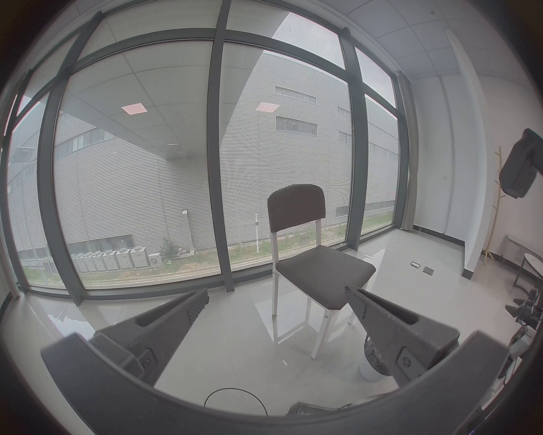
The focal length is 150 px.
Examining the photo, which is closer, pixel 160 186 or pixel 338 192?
pixel 160 186

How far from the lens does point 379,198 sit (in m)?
1.848

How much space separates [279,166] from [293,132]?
0.326m

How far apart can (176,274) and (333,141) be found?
1.867 m

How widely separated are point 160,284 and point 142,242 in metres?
0.376

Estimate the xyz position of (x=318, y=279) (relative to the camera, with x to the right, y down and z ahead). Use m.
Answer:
(0.193, 0.249, 0.552)

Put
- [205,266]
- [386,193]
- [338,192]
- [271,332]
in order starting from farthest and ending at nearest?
[386,193] > [338,192] > [205,266] > [271,332]

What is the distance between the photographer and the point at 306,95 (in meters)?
1.071

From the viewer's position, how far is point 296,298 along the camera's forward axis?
987 millimetres

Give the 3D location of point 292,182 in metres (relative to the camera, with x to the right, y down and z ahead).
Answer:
(0.185, -0.306, 1.226)

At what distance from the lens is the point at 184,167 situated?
841 millimetres

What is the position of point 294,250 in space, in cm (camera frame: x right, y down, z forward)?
(23.3, 31.8, 141.5)

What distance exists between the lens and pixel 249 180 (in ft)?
3.505

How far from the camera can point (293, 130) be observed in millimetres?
1110

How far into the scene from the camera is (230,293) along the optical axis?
102.5cm

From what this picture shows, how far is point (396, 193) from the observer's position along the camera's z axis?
210.8 cm

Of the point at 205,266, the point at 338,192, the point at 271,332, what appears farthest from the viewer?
the point at 338,192

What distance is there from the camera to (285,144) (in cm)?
111.6

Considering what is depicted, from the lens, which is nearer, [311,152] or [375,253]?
[311,152]

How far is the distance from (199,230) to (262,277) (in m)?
0.651

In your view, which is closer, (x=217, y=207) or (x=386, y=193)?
(x=217, y=207)

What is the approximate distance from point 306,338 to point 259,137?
4.443 feet

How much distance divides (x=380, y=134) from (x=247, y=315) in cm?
260.6
